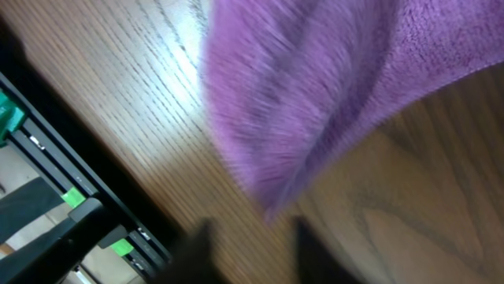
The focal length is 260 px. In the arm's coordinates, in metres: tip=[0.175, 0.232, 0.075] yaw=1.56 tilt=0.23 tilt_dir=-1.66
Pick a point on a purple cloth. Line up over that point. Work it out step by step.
Purple cloth: at (320, 64)
Where the gripper would land: (279, 142)
Error right in the image ≈ 0.021 m
Error up in the image ≈ 0.052 m
Image right, in the arm's axes = (cos(yaw), sin(yaw)) = (cos(1.56), sin(1.56)) = (0.011, 1.000)
Image up, in the arm's axes = (-sin(yaw), cos(yaw)) = (-1.000, 0.011)
Move = error right × image right + error up × image up = 0.021 × (0.011, 1.000) + 0.052 × (-1.000, 0.011) = (-0.052, 0.022) m
New position = tip + move = (0.175, 0.232) + (-0.052, 0.022) = (0.123, 0.254) m
Distance to move = √((-0.052)² + 0.022²) = 0.056 m
Already lined up (within 0.02 m)? 0.056 ≥ 0.02, so no
